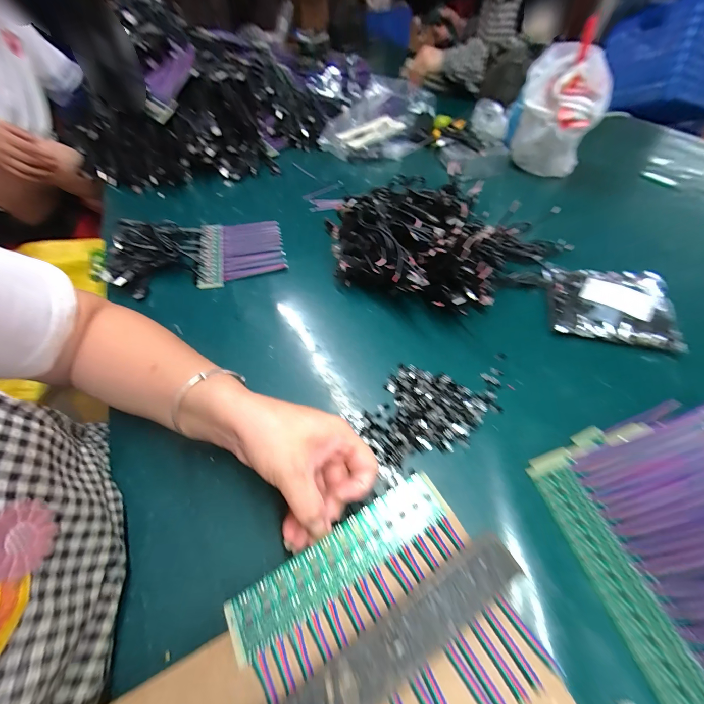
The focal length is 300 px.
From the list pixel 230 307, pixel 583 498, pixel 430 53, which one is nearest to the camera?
pixel 583 498

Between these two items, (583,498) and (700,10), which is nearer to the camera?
(583,498)

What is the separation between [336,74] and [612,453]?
1.09 meters

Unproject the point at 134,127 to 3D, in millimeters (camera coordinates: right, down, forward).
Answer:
(-398, -410, 547)

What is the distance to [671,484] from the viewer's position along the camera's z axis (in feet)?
0.72

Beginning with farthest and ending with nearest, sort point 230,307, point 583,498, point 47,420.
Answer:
point 230,307 → point 583,498 → point 47,420

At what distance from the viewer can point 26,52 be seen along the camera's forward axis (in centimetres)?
86.7

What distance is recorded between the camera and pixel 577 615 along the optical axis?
215 mm

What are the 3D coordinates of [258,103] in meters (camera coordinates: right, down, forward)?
(-0.214, -0.569, 0.686)

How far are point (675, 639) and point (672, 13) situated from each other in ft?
7.40

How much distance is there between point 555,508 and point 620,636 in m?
0.08

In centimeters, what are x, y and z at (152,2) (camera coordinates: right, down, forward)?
(-38.9, -68.2, 58.4)

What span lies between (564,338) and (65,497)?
0.49 meters

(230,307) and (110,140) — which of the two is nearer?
(230,307)

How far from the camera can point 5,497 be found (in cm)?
16.2

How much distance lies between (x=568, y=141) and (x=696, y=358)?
17.50 inches

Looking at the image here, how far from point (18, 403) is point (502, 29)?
4.672 ft

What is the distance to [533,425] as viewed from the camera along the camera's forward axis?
0.30 m

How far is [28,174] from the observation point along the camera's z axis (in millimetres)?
693

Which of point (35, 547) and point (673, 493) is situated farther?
point (673, 493)

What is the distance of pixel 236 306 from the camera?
40.9 centimetres

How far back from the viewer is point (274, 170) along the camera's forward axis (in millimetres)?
662

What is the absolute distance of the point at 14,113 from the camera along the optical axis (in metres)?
0.82
